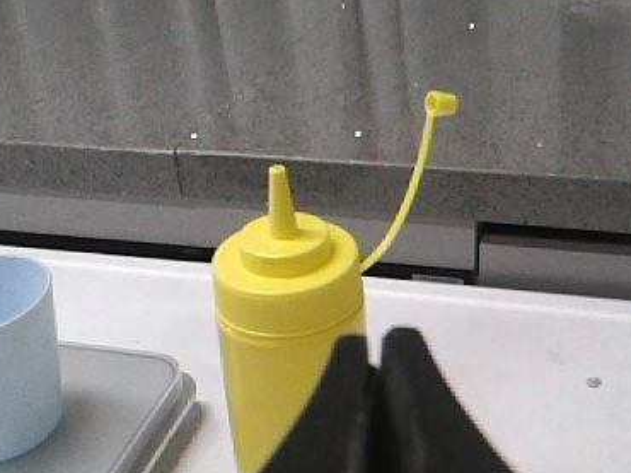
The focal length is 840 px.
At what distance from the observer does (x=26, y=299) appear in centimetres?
45.6

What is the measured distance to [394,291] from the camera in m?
0.61

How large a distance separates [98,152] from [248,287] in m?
0.35

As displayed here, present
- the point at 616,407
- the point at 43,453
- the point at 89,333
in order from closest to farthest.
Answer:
the point at 43,453 < the point at 616,407 < the point at 89,333

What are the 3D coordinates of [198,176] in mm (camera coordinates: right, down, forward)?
(-86, -45, 630)

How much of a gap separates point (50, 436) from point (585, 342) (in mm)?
326

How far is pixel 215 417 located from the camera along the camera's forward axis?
1.690 feet

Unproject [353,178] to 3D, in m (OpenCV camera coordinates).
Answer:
(0.027, -0.041, 0.594)

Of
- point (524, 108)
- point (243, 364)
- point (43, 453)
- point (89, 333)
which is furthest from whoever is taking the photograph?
point (524, 108)

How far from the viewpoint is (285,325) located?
0.34 metres

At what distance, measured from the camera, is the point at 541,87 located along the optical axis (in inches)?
27.41

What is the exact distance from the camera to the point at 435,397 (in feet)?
0.31

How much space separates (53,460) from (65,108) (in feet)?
1.20

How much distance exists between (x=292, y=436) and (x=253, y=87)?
2.219 feet

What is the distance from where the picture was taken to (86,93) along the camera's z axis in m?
0.76

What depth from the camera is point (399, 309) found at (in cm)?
59.6

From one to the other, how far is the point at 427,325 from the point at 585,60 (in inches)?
13.05

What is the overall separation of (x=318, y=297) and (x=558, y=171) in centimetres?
27.8

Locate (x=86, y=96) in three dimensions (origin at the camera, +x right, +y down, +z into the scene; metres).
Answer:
(-0.201, -0.123, 0.749)

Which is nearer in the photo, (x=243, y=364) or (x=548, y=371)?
(x=243, y=364)

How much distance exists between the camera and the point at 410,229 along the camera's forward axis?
0.62 m

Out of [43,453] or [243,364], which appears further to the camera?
[43,453]

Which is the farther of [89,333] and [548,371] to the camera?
[89,333]
